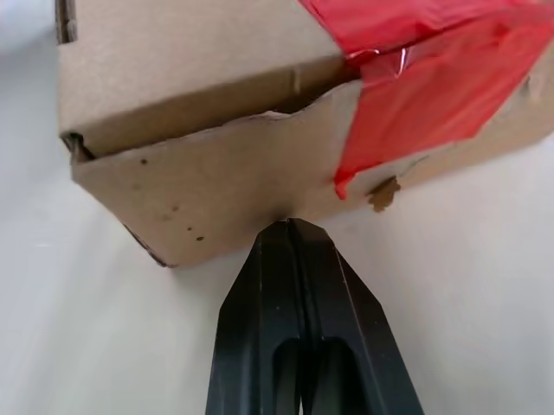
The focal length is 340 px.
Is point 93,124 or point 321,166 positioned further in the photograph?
point 321,166

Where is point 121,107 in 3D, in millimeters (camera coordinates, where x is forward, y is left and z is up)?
(55, 24, 16)

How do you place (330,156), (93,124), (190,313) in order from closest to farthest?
(93,124), (330,156), (190,313)

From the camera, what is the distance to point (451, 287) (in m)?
0.10

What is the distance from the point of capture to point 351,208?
107mm

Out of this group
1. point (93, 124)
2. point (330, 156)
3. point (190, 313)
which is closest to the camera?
point (93, 124)

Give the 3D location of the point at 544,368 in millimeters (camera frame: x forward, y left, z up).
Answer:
(90, -73, -44)

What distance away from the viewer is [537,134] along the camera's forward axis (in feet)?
0.37

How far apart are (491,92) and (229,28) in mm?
62

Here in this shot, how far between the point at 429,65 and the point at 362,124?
0.63 inches

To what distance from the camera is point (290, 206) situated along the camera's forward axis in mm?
88

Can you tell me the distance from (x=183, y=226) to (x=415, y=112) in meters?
0.06

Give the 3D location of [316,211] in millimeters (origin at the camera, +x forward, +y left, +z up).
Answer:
(97, -13, -2)

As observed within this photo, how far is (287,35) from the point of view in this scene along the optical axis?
0.06 metres

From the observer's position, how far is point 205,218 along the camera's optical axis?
79 millimetres

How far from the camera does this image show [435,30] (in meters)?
0.06

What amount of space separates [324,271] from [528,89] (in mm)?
72

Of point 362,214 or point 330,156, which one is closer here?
point 330,156

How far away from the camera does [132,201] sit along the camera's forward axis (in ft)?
0.21

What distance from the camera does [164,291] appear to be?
10.9cm

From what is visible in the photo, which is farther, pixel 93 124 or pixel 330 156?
pixel 330 156

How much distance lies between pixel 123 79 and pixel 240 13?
0.085 feet

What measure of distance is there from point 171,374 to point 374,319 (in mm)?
66
